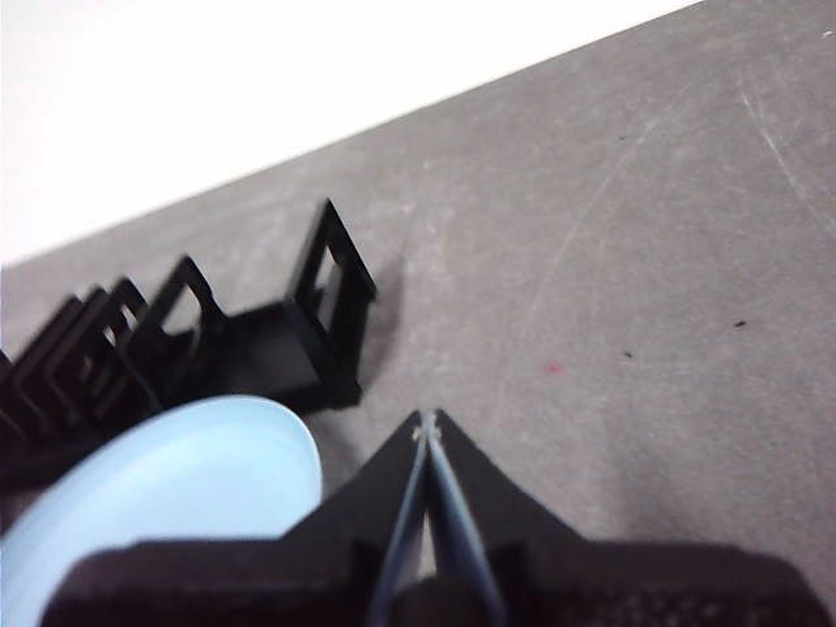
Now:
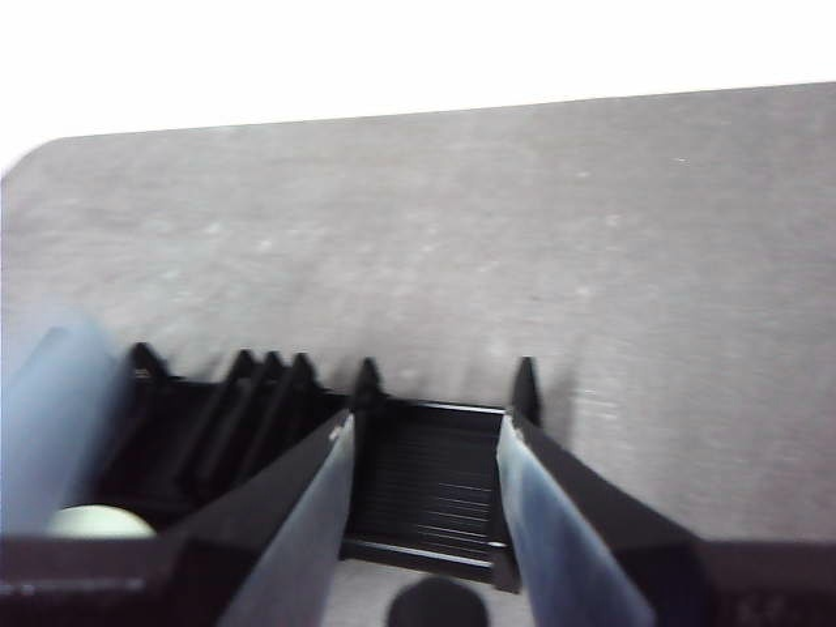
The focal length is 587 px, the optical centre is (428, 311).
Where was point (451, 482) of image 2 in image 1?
[289, 356]
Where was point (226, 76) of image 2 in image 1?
[93, 181]
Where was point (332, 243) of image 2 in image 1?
hidden
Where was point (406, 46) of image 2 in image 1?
[242, 110]
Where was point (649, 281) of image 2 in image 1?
[459, 183]
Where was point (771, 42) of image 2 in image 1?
[526, 27]
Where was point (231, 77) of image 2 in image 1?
[98, 181]
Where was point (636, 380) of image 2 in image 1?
[453, 238]
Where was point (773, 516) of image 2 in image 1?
[576, 269]
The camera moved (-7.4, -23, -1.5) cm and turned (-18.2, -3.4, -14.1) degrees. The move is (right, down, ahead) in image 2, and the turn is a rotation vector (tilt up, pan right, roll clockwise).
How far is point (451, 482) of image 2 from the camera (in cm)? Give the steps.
In image 1: (289, 356)
Lens distortion: small
Without the rotation = (289, 356) rotated by (18.2, 3.4, 14.1) degrees = (337, 137)
Parallax in y = 137 − 482 = -345 px
Pixels from centre = 137 − 311 = -174 px
Depth = (focal length × move down − pixels from centre × move ahead) / parallax = (587 × (-23) − (-174) × (-1.5)) / (-345) = (-13501 − 261) / (-345) = -13762 / (-345) = 39.9 cm
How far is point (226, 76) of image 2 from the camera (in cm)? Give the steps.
In image 1: (93, 181)
Lens distortion: small
Without the rotation = (93, 181) rotated by (18.2, 3.4, 14.1) degrees = (160, -116)
Parallax in y = -116 − 76 = -192 px
Pixels from centre = -116 − 311 = -427 px
Depth = (focal length × move down − pixels from centre × move ahead) / parallax = (587 × (-23) − (-427) × (-1.5)) / (-192) = (-13501 − 640.5) / (-192) = -14141.5 / (-192) = 73.7 cm
